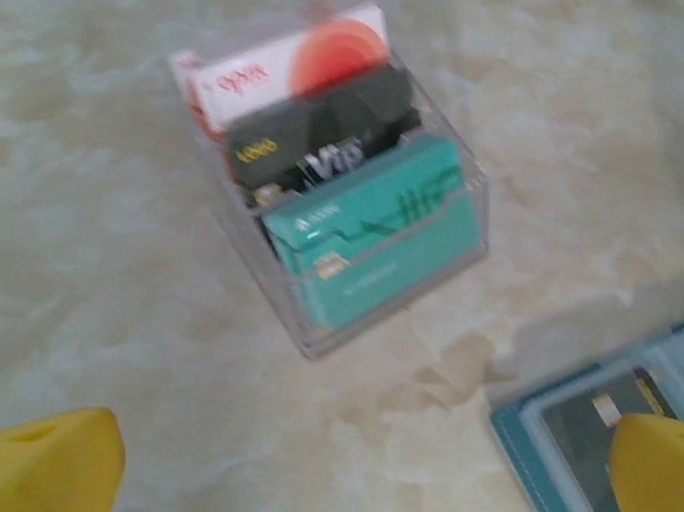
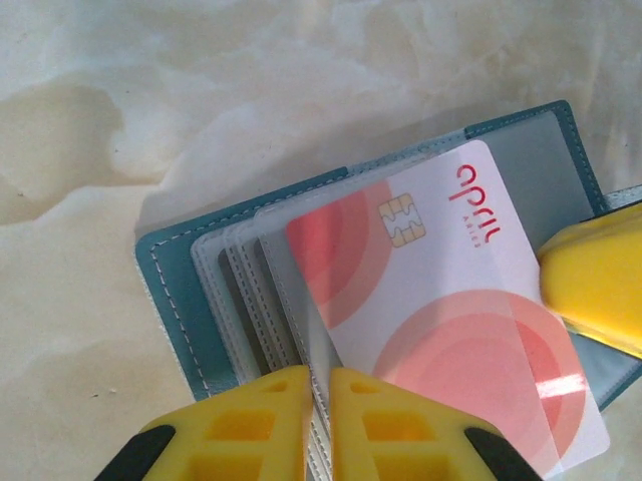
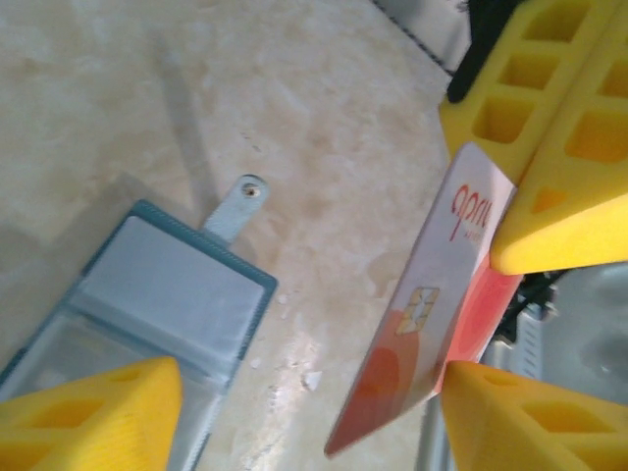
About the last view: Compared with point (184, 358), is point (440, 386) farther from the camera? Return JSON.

{"answer": false}

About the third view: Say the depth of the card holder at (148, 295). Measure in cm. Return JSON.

{"answer_cm": 21.6}

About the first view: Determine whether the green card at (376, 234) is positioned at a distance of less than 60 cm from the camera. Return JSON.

{"answer": true}

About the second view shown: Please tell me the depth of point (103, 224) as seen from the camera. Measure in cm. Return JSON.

{"answer_cm": 8.8}

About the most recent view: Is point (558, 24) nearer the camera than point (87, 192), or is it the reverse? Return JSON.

{"answer": "point (558, 24)"}

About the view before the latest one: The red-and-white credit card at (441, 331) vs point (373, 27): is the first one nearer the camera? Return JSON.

{"answer": true}

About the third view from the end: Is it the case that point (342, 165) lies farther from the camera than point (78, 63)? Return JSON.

{"answer": false}

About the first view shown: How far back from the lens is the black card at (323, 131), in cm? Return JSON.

{"answer_cm": 23.3}

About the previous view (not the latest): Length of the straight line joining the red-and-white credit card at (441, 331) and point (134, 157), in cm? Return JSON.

{"answer_cm": 8.3}

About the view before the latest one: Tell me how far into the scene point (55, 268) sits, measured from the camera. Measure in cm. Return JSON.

{"answer_cm": 8.4}

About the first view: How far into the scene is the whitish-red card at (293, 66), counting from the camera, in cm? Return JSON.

{"answer_cm": 23.0}

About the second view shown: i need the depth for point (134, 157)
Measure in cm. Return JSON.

{"answer_cm": 9.2}

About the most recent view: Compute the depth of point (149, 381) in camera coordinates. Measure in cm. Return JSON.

{"answer_cm": 7.8}

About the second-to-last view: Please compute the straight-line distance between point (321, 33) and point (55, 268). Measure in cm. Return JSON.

{"answer_cm": 9.6}

